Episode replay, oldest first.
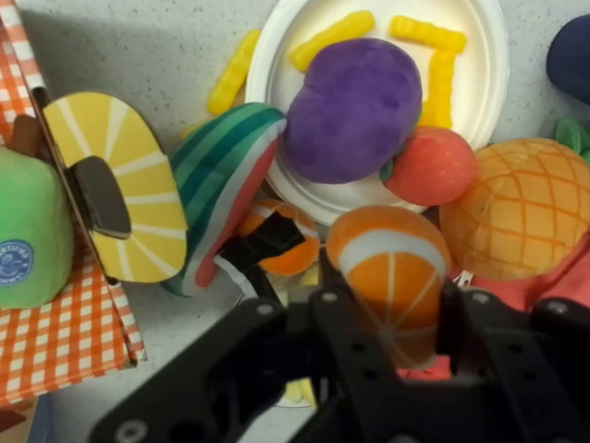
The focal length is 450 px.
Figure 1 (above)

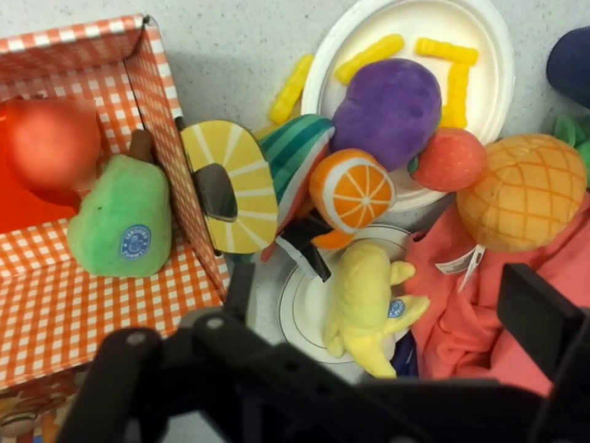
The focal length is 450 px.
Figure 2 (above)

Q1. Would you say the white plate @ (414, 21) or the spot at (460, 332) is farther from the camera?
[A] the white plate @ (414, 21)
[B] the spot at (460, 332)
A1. B

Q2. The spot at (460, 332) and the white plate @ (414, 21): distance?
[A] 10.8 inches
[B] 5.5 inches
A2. A

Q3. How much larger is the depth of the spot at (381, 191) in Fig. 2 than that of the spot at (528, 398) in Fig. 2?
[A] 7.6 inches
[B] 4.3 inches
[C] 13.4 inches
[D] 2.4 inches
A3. A

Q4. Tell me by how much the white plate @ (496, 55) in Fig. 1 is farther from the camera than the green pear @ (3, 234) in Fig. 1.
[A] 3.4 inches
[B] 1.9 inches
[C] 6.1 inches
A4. A

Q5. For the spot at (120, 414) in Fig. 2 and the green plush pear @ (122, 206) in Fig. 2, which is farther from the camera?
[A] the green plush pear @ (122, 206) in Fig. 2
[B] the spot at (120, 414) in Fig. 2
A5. A

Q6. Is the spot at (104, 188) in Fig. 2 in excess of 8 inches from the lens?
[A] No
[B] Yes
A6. B

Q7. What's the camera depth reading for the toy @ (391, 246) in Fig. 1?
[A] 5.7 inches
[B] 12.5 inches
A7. A

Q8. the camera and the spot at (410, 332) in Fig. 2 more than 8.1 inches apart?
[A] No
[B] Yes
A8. B

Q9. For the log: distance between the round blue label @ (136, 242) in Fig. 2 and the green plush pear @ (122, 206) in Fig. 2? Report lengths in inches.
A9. 1.0 inches

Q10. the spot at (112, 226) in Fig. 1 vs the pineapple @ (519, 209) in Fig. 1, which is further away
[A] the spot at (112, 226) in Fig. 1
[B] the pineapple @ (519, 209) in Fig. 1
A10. B

